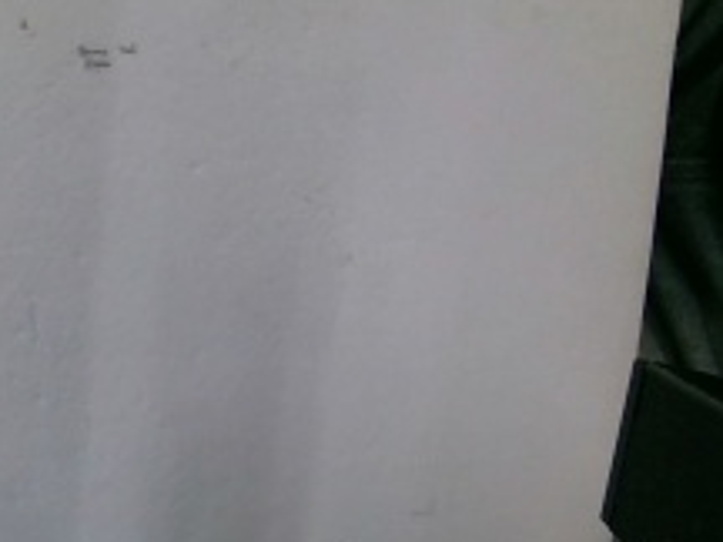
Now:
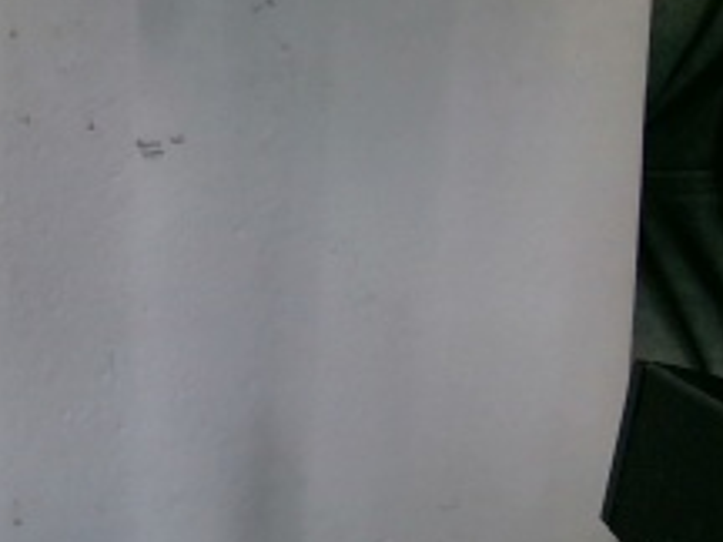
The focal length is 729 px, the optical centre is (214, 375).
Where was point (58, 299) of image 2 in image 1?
out of view
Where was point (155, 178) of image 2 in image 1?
[98, 94]
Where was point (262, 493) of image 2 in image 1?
[206, 485]
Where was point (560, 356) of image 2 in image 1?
[559, 341]
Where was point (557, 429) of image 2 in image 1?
[550, 427]
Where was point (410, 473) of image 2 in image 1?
[380, 469]
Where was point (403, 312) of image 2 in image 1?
[384, 278]
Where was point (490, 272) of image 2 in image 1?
[487, 237]
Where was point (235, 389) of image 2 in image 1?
[181, 359]
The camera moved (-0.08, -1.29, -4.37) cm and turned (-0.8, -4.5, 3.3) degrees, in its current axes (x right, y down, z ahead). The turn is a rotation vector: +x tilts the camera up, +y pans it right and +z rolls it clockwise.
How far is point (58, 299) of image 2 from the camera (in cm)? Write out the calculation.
In image 1: out of view, so can't triangulate
Estimated depth ≈ 25.8 cm
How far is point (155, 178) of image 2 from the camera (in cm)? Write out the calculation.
In image 1: (98, 94)
Lens distortion: small
With the camera's turn undone = (98, 94) rotated by (0.8, 4.5, -3.3) degrees = (139, 91)
Shift in y = 91 − 178 = -87 px
Pixels from centre = 91 − 375 = -284 px
Depth = (focal length × move down − pixels from centre × move ahead) / shift = (729 × (-1.29) − (-284) × (-4.37)) / (-87) = (-940.41 − 1241.08) / (-87) = -2181.49 / (-87) = 25.1 cm
